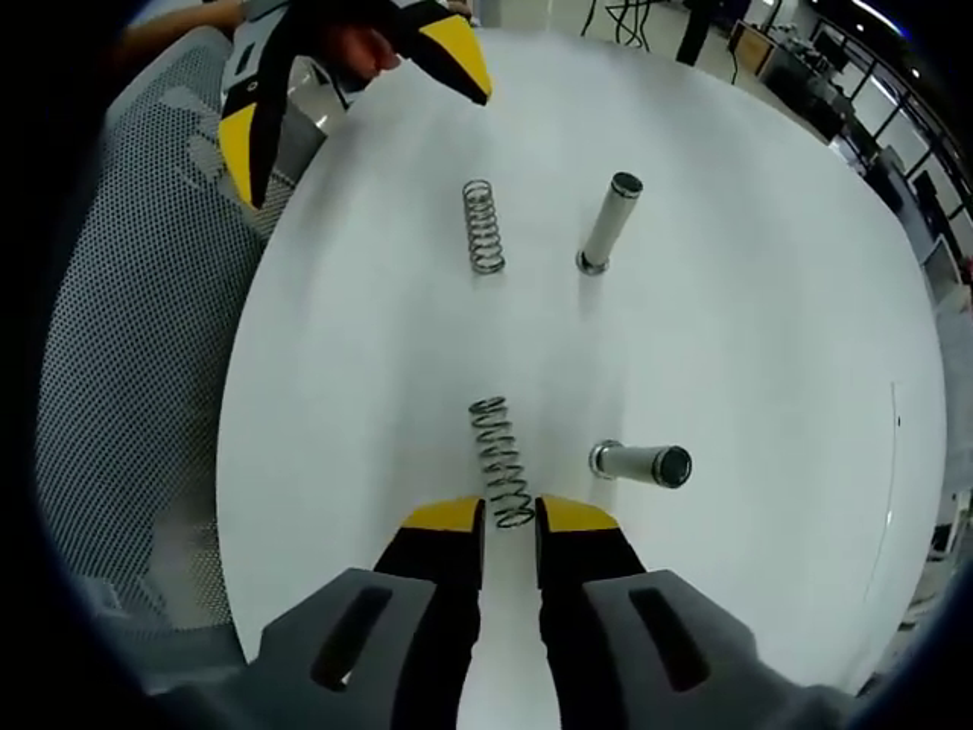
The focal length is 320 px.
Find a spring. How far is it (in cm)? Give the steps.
Position in the image: (500, 464)
Endpoints: (481, 468), (520, 458)
Span in the image = sqrt((520 - 481)^2 + (468 - 458)^2) = 40 px
Real span ≈ 1.6 cm
Distance = focal length * real span / span in the image = 320 * 1.6 / 40 = 12.8 cm
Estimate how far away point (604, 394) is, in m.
0.13
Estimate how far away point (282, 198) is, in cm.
18.9
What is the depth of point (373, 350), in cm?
13.8
